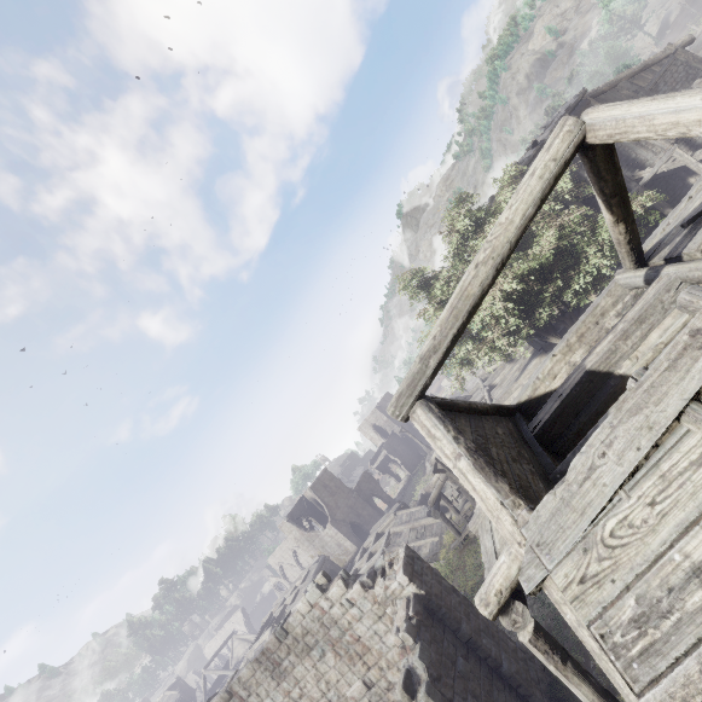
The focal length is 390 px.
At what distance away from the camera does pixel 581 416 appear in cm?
758

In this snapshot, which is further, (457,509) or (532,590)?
(457,509)

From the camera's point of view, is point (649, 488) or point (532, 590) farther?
point (532, 590)

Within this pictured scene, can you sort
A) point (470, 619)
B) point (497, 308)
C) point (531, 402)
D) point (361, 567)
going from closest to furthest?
point (531, 402)
point (470, 619)
point (497, 308)
point (361, 567)

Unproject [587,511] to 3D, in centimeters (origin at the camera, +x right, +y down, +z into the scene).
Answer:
(208, 140, 337)

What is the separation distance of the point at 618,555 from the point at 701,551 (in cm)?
56

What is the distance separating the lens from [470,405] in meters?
7.67

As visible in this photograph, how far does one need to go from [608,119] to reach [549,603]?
15606mm

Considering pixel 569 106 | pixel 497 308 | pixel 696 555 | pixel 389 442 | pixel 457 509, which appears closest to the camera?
pixel 696 555

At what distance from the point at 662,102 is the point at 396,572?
1215cm

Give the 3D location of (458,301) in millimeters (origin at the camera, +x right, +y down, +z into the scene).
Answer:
(1691, -774, 5937)

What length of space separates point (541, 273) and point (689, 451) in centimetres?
1386

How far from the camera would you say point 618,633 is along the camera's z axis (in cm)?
289

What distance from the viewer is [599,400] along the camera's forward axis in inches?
293

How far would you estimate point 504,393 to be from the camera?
23.6 m

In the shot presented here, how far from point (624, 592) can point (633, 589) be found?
80mm

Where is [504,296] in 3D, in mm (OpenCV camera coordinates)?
(6215, -2194, 15297)

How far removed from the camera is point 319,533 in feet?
141

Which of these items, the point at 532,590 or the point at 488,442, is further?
the point at 488,442

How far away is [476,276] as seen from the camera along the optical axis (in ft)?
18.9

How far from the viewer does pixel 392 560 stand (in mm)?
12571

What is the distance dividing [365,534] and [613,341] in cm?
4661

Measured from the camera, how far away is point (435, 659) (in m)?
10.0
